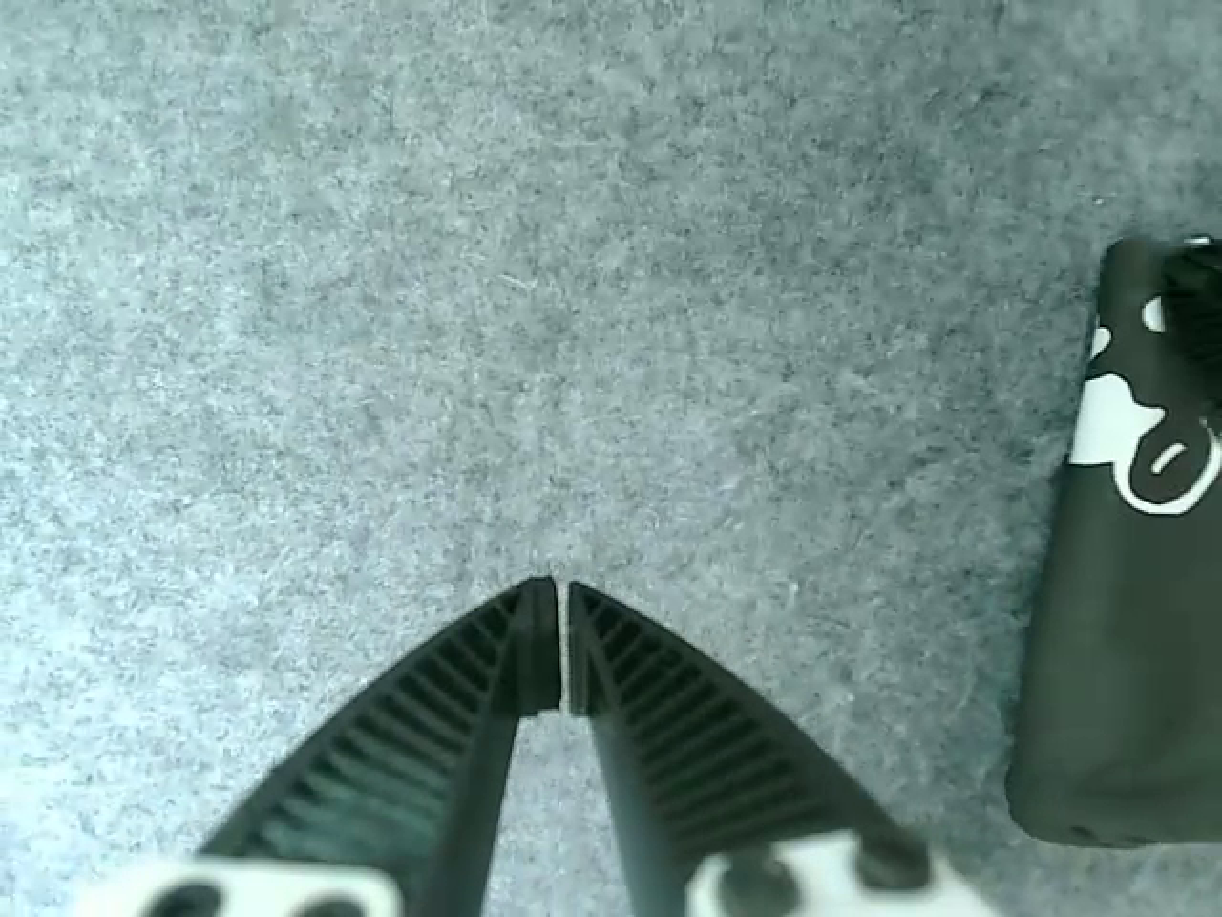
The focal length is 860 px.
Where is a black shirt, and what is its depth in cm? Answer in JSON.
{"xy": [1125, 633], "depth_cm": 22.8}
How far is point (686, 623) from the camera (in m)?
0.240
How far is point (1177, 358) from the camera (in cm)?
21.4
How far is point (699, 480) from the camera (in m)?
0.230
